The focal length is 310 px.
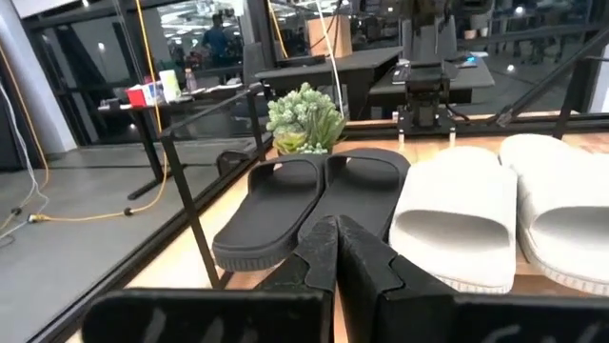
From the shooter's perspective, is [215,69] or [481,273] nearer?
[481,273]

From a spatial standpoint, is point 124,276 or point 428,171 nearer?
point 428,171

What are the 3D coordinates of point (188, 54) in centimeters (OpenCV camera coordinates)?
(-144.3, -145.6, 372.6)

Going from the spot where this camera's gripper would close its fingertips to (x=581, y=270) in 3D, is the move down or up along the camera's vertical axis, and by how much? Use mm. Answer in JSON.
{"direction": "down", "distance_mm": 49}

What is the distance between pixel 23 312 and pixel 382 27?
7.189ft

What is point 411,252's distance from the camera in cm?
25.9

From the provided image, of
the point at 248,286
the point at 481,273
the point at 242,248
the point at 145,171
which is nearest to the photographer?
the point at 481,273

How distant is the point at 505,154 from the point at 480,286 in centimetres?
20.8

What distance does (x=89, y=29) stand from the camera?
388.5cm

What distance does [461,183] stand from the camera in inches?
10.90

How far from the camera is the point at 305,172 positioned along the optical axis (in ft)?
1.368

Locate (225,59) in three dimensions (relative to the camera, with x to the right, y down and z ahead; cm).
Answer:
(-97.6, -137.5, 367.4)

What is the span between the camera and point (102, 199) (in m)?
2.861

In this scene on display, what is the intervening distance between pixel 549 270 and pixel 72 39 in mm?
5282

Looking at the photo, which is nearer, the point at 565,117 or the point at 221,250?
the point at 221,250

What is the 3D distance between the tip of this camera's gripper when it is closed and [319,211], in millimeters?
222

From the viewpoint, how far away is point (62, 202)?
2.905m

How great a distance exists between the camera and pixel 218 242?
30.8 cm

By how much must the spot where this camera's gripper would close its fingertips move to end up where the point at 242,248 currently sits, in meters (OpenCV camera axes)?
(-0.072, 0.051, 0.182)

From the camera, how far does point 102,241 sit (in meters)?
2.165

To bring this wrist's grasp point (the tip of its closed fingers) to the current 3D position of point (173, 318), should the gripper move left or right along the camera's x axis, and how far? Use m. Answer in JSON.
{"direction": "left", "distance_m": 0.026}

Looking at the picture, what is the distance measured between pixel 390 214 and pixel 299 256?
9.93 inches

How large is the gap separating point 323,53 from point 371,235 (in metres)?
1.213

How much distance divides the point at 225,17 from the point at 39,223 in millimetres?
2728

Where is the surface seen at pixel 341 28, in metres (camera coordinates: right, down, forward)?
(0.137, -0.597, 1.251)

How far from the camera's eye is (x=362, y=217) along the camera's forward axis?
31.1cm

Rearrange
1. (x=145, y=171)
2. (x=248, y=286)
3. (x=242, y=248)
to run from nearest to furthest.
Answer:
1. (x=242, y=248)
2. (x=248, y=286)
3. (x=145, y=171)
